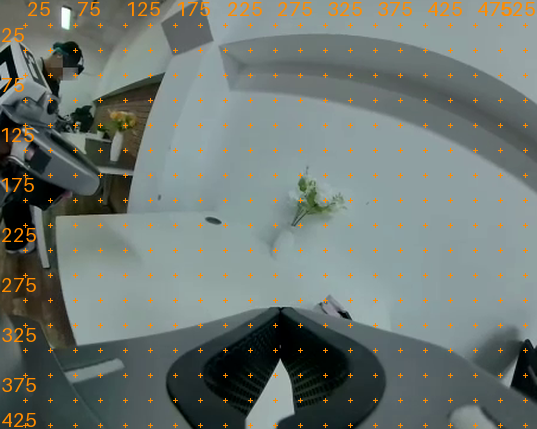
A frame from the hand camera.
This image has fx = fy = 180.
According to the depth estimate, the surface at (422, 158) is 15.9in from the camera.
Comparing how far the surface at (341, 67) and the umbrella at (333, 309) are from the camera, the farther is the surface at (341, 67).
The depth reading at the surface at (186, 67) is 26.6in.
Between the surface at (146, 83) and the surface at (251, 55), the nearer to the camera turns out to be the surface at (251, 55).
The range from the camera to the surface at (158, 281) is 12.1in.
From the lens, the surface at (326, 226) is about 22.2in away.
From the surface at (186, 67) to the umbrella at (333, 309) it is 42.4in.
